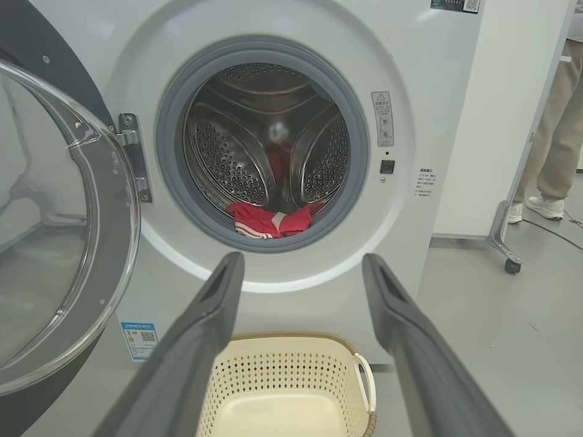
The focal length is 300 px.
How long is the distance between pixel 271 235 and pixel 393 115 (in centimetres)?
29.4

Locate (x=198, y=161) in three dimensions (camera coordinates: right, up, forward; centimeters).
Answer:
(-17.4, 10.7, 57.1)

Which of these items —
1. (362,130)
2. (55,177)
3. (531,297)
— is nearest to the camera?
(55,177)

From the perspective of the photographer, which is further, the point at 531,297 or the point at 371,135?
the point at 531,297

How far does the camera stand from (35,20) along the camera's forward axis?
0.995 ft

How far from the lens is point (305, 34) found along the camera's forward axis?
42.5cm

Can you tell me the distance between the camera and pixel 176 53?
0.434m

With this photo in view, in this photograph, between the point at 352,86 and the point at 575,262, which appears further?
the point at 575,262

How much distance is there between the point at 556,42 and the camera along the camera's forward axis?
3.062 feet

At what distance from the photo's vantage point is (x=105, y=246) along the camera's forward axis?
37.4 cm

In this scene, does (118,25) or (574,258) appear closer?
(118,25)

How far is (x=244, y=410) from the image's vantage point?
547mm

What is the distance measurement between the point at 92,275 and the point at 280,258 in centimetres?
30.2

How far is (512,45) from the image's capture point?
0.951m

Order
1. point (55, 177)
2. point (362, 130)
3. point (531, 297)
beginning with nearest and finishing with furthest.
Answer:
point (55, 177)
point (362, 130)
point (531, 297)

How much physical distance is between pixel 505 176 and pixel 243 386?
1.225 meters

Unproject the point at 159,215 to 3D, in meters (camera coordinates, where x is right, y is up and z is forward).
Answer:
(-0.229, 0.004, 0.530)

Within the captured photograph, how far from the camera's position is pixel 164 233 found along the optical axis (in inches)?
21.60

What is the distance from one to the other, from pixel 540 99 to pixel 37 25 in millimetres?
1370

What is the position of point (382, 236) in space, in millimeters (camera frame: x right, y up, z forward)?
(165, -33, 531)

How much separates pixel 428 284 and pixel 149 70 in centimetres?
100.6

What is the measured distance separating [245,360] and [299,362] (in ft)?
0.355

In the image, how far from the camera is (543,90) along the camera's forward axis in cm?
99.8
